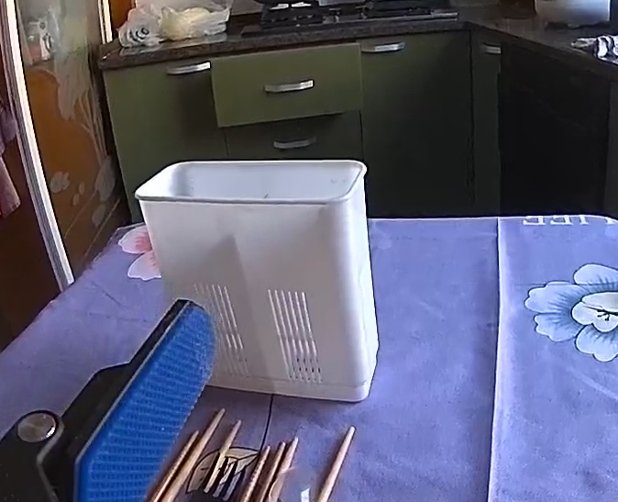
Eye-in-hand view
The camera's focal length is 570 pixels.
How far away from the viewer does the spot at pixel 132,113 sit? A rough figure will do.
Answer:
That's 182 cm.
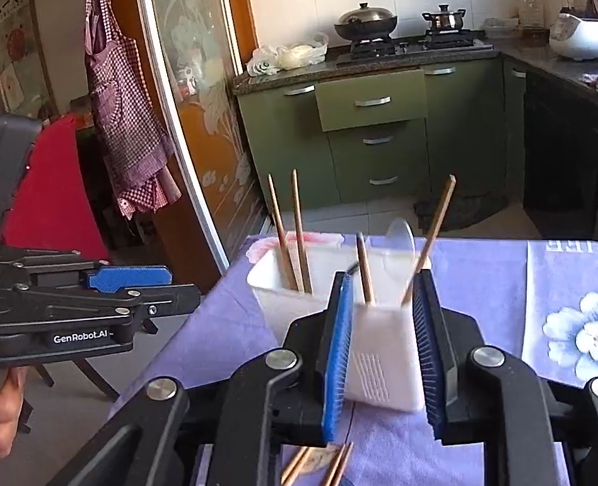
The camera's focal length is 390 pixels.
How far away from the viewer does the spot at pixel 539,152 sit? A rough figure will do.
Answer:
That's 125 cm.
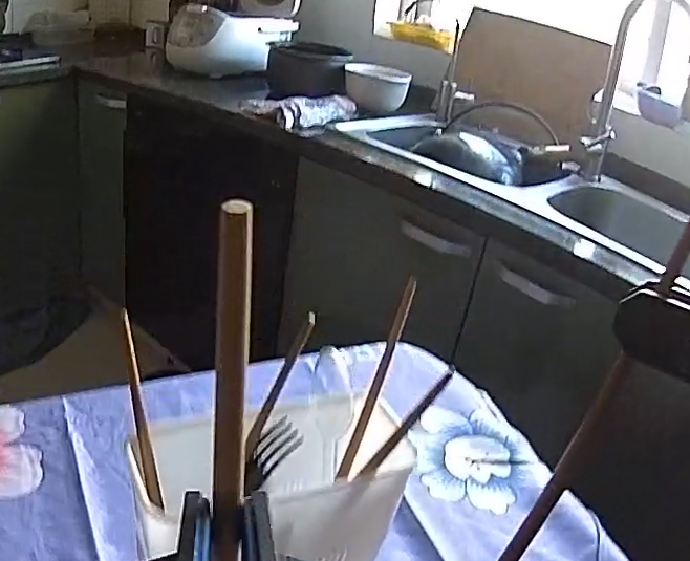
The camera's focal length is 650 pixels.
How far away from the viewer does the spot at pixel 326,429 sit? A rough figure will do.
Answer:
That's 35 cm.
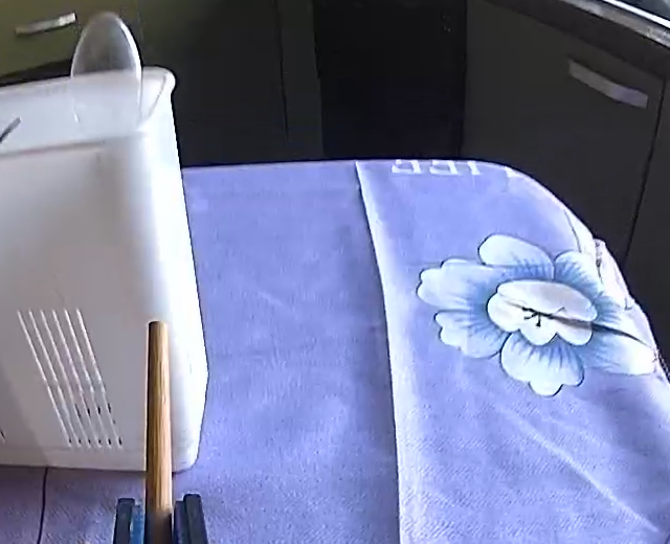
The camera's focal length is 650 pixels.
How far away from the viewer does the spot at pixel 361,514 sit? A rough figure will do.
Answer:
That's 25 cm.
